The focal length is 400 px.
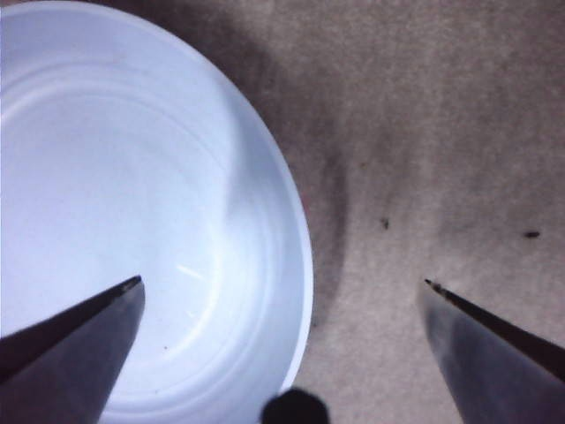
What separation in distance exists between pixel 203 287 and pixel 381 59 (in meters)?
0.12

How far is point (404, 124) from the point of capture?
15.5 centimetres

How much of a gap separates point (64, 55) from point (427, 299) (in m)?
0.17

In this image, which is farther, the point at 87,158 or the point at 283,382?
the point at 87,158

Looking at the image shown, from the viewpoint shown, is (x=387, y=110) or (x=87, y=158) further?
(x=87, y=158)

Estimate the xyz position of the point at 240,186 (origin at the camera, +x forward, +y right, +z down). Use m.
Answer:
(0.170, -0.021, -0.010)

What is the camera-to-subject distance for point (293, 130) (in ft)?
0.54

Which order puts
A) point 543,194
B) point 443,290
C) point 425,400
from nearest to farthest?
point 443,290 < point 543,194 < point 425,400

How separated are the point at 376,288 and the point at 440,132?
0.223 ft

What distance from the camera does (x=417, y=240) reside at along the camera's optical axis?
0.529 feet

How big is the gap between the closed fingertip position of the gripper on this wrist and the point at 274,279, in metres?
0.04

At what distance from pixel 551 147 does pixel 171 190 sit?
0.15m

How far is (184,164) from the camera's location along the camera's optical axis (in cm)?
17.3

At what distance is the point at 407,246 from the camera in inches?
6.39

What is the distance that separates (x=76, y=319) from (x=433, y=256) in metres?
0.13

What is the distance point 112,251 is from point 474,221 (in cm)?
15.8

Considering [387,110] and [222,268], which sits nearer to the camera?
[387,110]

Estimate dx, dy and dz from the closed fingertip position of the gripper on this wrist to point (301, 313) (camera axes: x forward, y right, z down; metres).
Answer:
(0.015, 0.005, 0.012)

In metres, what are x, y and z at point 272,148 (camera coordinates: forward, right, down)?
(0.143, -0.006, -0.022)

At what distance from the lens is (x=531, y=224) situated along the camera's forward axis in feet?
0.50

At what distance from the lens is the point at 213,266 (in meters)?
0.18

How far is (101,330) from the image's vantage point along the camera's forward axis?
0.10 metres

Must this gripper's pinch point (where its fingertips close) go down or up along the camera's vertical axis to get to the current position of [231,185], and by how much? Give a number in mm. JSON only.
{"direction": "up", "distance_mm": 37}

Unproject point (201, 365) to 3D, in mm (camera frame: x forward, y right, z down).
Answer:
(187, -41, 73)

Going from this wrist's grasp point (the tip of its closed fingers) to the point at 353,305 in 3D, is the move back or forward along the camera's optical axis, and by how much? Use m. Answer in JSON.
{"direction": "forward", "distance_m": 0.037}

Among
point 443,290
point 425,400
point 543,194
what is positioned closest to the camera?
point 443,290

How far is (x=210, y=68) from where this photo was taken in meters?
0.14
